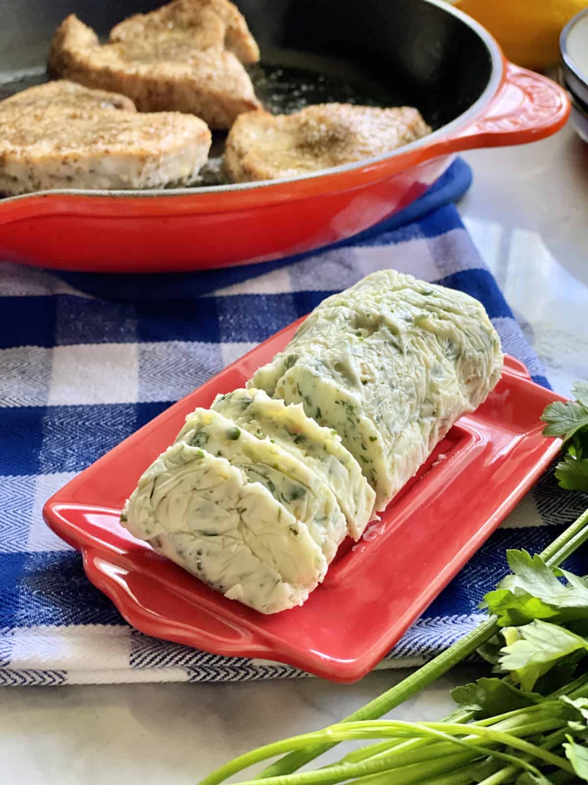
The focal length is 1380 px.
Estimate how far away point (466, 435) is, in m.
0.42
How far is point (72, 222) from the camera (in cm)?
44.0
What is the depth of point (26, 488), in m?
0.41
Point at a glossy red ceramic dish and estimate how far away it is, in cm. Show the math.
Position in the image: (356, 569)
Endpoints: (90, 577), (556, 451)
Apparent size = √((556 - 90)² + (577 - 451)²) = 483 px
Physical size ≈ 13.1 cm
Depth = focal length × physical size / apparent size = 1380 × 13.1 / 483 = 37.4 cm
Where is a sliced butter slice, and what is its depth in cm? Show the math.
Position in the image: (225, 529)
Endpoints: (142, 476), (311, 588)
Apparent size = √((311 - 142)² + (588 - 476)²) = 203 px
Physical size ≈ 5.1 cm
Depth = focal length × physical size / apparent size = 1380 × 5.1 / 203 = 34.7 cm
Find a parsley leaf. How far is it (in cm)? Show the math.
Position in the image: (492, 697)
Endpoints: (452, 696), (543, 698)
Apparent size = √((543 - 452)² + (698 - 696)²) = 91 px
Physical size ≈ 2.2 cm
Depth = focal length × physical size / apparent size = 1380 × 2.2 / 91 = 33.4 cm
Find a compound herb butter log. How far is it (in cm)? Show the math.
Position in the image: (315, 439)
Endpoints: (177, 562), (472, 298)
Apparent size = √((472 - 177)² + (562 - 298)²) = 396 px
Physical size ≈ 10.4 cm
Depth = focal length × physical size / apparent size = 1380 × 10.4 / 396 = 36.2 cm
